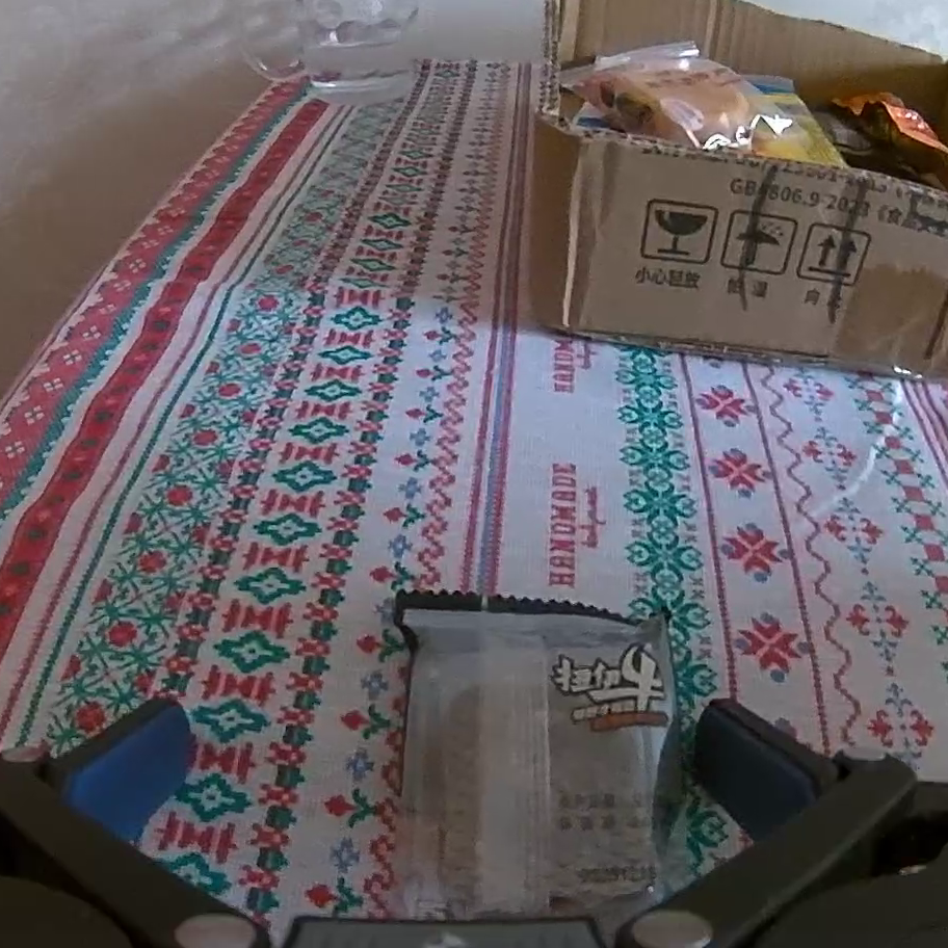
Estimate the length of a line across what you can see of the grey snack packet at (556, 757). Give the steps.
Real size ≈ 5.5 cm
Opposite edges: (401, 756), (681, 758)
Size in the image = √((681 − 401)² + (758 − 756)²) = 280 px
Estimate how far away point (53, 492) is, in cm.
19.7
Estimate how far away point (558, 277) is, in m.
0.219
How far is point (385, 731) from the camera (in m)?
0.153
